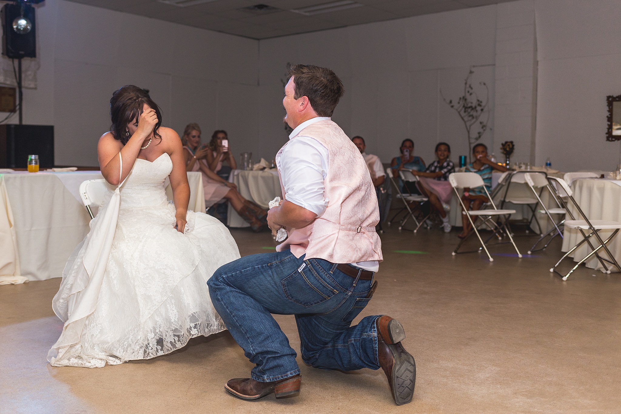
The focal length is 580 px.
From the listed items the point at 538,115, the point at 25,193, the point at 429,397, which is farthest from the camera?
the point at 538,115

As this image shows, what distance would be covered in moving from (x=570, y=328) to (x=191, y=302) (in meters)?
2.13

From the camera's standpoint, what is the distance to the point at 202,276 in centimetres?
279

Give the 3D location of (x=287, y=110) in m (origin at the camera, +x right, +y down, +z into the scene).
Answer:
(-0.09, -0.36, 2.19)

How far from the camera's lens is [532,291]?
423 centimetres

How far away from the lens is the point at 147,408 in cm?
220

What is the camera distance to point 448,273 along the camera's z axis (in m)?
4.93

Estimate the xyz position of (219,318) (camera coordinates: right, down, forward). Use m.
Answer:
(-0.44, 0.54, 2.79)

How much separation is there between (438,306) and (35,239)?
3012mm

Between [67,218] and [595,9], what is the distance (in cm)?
758

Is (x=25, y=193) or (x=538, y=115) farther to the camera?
(x=538, y=115)

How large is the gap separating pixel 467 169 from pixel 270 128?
5.87 meters

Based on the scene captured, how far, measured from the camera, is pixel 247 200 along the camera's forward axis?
7.48 meters

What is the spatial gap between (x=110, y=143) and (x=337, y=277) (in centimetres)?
152

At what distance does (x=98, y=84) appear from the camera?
9.75m

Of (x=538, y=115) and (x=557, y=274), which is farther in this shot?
(x=538, y=115)

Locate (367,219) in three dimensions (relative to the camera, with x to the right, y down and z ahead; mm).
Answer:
(212, 45, 2172)

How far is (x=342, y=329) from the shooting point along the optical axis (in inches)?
95.0

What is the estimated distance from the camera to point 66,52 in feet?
30.2

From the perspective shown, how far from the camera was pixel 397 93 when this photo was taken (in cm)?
1060

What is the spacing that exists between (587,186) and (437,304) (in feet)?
7.33

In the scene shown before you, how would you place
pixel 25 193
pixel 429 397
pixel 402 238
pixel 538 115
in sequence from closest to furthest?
pixel 429 397 < pixel 25 193 < pixel 402 238 < pixel 538 115
